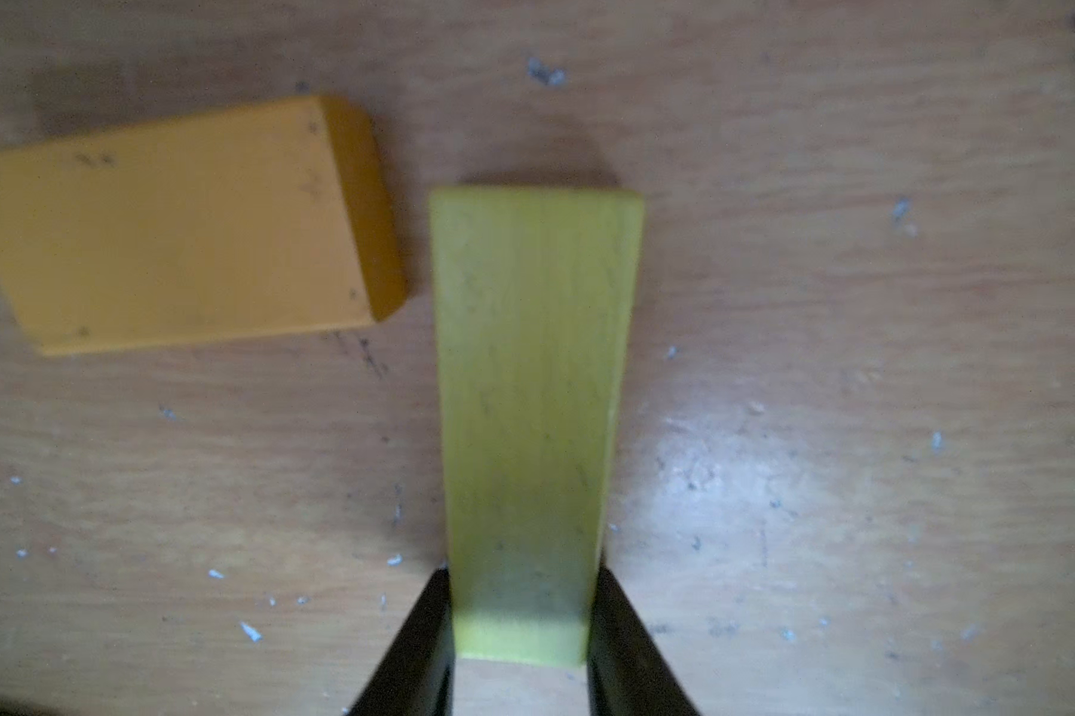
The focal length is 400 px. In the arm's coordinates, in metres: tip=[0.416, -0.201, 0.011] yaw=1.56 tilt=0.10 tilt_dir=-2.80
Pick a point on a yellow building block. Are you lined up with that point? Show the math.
Yellow building block: at (527, 545)
Where the gripper would land: (515, 589)
Error right in the image: about 0.003 m
Error up in the image: about 0.023 m
Image right, in the arm's axes = (cos(yaw), sin(yaw)) = (cos(1.56), sin(1.56)) = (0.011, 1.000)
Image up, in the arm's axes = (-sin(yaw), cos(yaw)) = (-1.000, 0.011)
Move = error right * image right + error up * image up = 0.003 * (0.011, 1.000) + 0.023 * (-1.000, 0.011) = (-0.023, 0.003) m
New position = tip + move = (0.416, -0.201) + (-0.023, 0.003) = (0.393, -0.198) m
Distance to move = sqrt((-0.023)^2 + 0.003^2) = 0.023 m
Lined up (within 0.02 m)? 0.023 >= 0.02, so no
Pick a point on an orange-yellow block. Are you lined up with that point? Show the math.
Orange-yellow block: at (208, 227)
Where the gripper would land: (515, 589)
Error right in the image: about -0.042 m
Error up in the image: about 0.078 m
Image right, in the arm's axes = (cos(yaw), sin(yaw)) = (cos(1.56), sin(1.56)) = (0.011, 1.000)
Image up, in the arm's axes = (-sin(yaw), cos(yaw)) = (-1.000, 0.011)
Move = error right * image right + error up * image up = -0.042 * (0.011, 1.000) + 0.078 * (-1.000, 0.011) = (-0.078, -0.041) m
New position = tip + move = (0.416, -0.201) + (-0.078, -0.041) = (0.338, -0.242) m
Distance to move = sqrt((-0.078)^2 + (-0.041)^2) = 0.088 m
Lined up (within 0.02 m)? 0.088 >= 0.02, so no
